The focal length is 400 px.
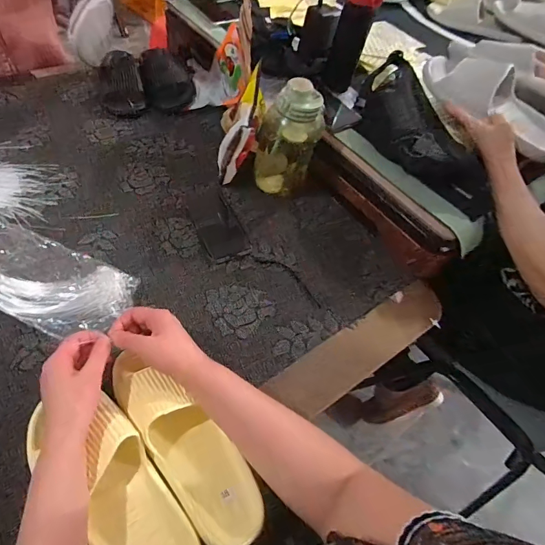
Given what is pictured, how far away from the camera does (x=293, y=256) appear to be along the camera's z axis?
2.303 ft

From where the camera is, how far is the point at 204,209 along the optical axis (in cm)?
71.7

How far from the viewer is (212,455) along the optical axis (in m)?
0.49

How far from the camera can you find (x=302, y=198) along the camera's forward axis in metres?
0.79

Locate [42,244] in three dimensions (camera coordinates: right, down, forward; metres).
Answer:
(-0.376, -0.046, 0.600)

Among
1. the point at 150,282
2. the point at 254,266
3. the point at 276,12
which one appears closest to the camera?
the point at 150,282

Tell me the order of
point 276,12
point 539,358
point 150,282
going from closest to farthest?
point 150,282, point 539,358, point 276,12

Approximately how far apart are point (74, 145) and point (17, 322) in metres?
0.40

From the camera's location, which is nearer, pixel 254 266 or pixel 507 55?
pixel 254 266

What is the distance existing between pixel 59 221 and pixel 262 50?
652 mm

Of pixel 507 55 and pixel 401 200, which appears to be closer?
pixel 401 200

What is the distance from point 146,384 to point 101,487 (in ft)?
0.36

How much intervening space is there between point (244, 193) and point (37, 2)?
0.72 meters

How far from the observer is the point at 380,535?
0.41 meters

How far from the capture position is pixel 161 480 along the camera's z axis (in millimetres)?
456

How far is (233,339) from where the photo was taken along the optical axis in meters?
0.59

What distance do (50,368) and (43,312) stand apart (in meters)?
0.14

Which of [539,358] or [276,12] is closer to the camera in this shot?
[539,358]

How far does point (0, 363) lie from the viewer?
0.50 m

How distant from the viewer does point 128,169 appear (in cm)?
73.8

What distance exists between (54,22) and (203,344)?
0.91 meters

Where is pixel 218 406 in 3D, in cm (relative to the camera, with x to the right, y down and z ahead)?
(-6.4, 14.7, 45.8)

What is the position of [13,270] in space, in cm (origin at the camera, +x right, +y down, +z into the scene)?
(-39.2, -0.3, 55.3)
